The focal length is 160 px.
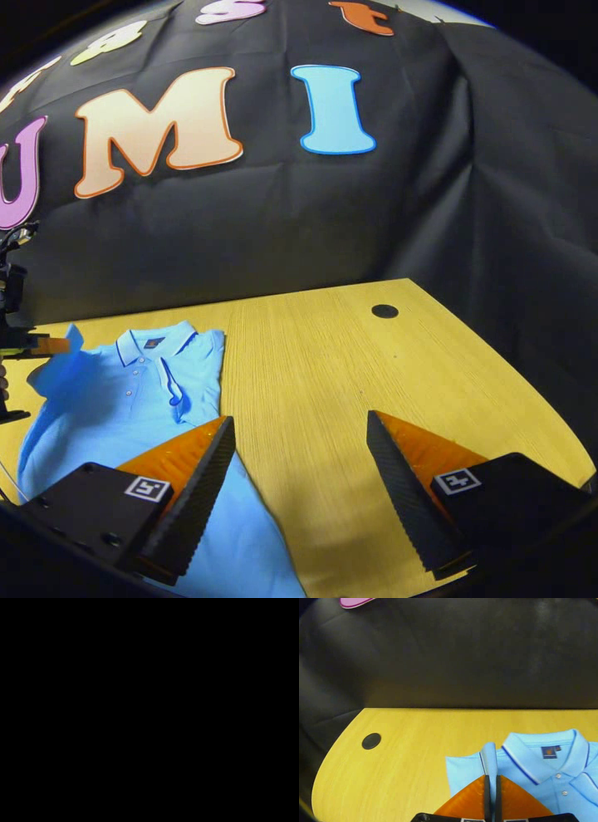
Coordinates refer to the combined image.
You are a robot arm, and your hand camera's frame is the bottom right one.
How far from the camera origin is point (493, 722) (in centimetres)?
29.8

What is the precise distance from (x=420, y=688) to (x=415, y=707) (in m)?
0.07

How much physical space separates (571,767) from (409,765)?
26.0cm

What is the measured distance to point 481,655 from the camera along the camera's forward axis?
251 millimetres

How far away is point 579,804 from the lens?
0.11 metres

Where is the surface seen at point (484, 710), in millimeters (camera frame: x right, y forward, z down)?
(79, 335, 2)

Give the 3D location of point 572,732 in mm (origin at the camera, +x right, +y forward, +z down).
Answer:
(225, 214, 47)

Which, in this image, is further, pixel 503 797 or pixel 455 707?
pixel 455 707

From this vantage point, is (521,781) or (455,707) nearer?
(521,781)

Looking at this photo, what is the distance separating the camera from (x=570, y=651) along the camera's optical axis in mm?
195

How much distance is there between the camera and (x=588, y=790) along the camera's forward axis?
0.12 meters

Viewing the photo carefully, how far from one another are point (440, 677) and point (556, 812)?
0.32 metres

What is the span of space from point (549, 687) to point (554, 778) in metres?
0.20

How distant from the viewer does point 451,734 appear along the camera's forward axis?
0.952 feet

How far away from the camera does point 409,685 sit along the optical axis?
32.8cm

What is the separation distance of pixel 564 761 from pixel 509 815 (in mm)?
181

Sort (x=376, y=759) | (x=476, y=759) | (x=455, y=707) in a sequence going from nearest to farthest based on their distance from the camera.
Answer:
(x=476, y=759), (x=376, y=759), (x=455, y=707)

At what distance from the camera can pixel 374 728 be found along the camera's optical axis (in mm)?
347

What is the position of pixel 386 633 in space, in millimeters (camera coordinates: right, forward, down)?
(-132, 246, -160)

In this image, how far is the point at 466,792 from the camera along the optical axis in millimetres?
104

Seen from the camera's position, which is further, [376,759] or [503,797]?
[376,759]

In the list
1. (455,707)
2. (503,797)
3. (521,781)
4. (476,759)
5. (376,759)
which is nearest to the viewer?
(503,797)

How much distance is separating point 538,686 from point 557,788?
0.718 ft
